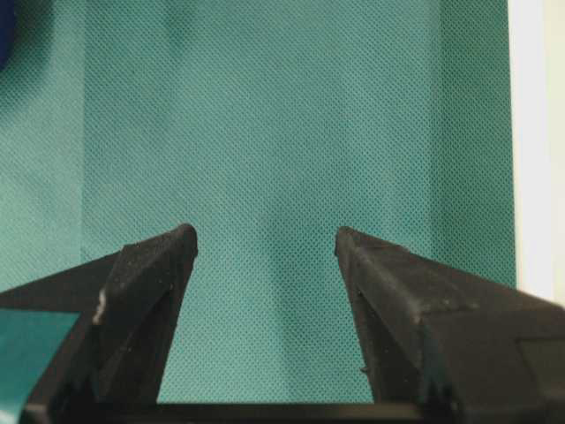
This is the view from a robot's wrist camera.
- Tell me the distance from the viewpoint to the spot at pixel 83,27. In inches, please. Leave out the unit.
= 8.6
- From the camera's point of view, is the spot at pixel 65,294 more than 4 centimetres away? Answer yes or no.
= Yes
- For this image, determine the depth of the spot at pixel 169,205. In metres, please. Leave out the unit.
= 0.212
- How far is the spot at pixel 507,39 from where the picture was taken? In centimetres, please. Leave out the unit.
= 22.2
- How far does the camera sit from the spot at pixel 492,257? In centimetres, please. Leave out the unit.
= 21.3
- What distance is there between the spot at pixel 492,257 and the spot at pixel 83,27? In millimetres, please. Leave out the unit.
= 176
